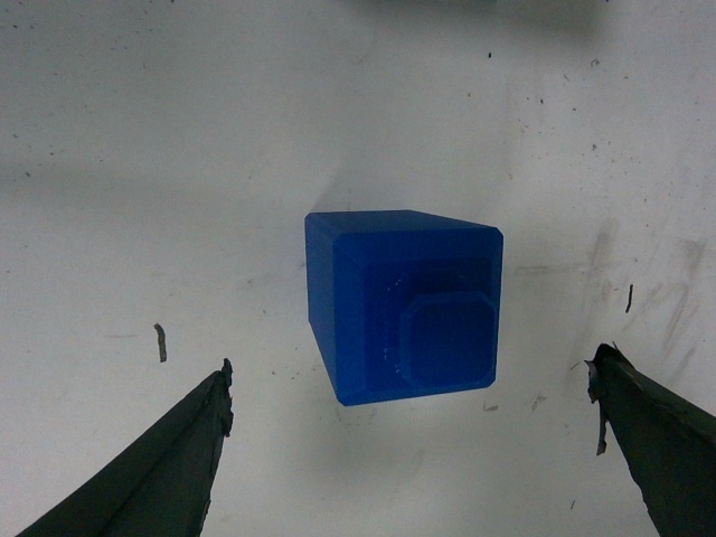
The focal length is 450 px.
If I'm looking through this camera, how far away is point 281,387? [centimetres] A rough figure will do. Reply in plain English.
Point 281,387 has a depth from the camera of 19 cm.
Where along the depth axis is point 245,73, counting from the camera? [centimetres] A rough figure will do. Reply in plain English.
Measured from the camera, point 245,73 is 16 cm away.
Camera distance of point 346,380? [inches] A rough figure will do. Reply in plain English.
The range from the camera to point 346,380 is 5 in.
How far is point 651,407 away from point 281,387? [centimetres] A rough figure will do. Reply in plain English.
Point 651,407 and point 281,387 sit about 14 cm from each other.
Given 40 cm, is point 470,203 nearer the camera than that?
Yes
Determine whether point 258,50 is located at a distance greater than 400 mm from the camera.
No
